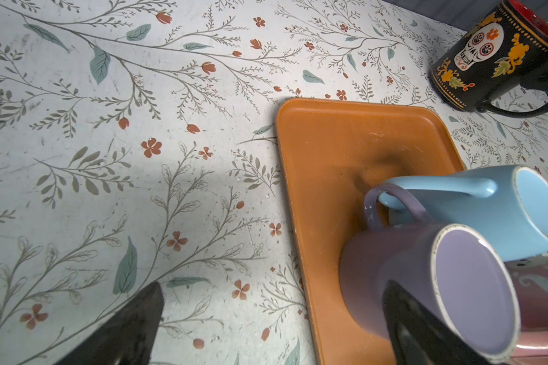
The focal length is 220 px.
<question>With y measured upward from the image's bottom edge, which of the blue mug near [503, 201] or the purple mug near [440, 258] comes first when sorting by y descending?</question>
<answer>the blue mug</answer>
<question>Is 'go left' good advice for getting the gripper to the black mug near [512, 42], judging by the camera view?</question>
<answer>no</answer>
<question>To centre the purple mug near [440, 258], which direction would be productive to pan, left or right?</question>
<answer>right</answer>
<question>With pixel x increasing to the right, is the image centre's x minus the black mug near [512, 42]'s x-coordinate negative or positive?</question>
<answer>negative</answer>
